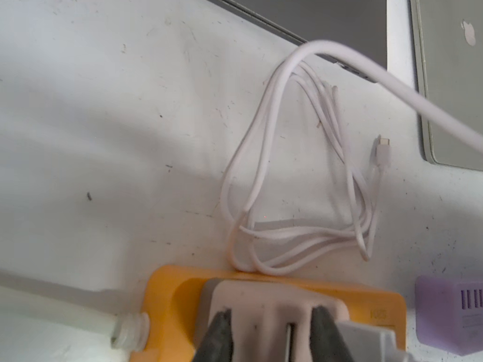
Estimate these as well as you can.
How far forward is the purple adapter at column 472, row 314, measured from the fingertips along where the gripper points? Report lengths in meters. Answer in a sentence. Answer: Depth-wise, along the approach, the purple adapter at column 472, row 314 lies in front of the fingers by 0.103m.
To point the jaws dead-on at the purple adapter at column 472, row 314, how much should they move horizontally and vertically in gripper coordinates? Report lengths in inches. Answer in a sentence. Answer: The sideways and vertical offset from the gripper's axis to the purple adapter at column 472, row 314 is 6.4in to the right and 5.4in down.
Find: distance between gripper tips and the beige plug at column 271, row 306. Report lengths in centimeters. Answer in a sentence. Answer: Measured at the fingertips, my distance to the beige plug at column 271, row 306 is 0.7cm.
